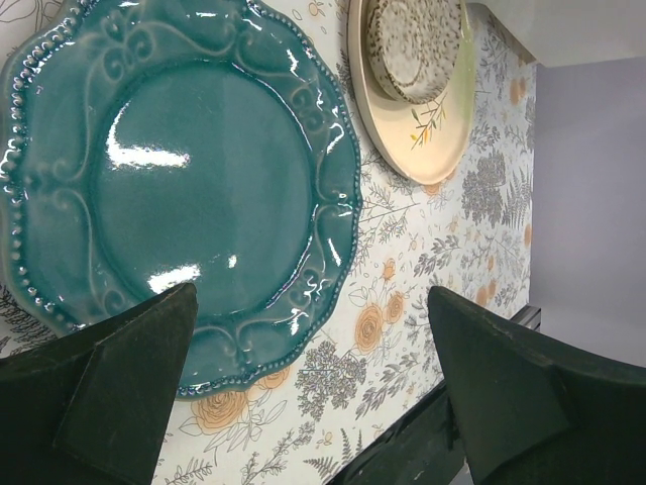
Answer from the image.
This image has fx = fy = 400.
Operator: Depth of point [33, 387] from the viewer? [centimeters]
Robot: Around 6.4 cm
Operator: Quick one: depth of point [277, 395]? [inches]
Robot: Around 10.3 in
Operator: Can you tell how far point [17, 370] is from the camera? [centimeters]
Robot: Around 6.8 cm
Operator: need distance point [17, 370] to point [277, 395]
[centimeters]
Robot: Around 21.1 cm
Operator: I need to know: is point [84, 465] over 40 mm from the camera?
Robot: Yes
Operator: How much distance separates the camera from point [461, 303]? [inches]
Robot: Around 4.7 in
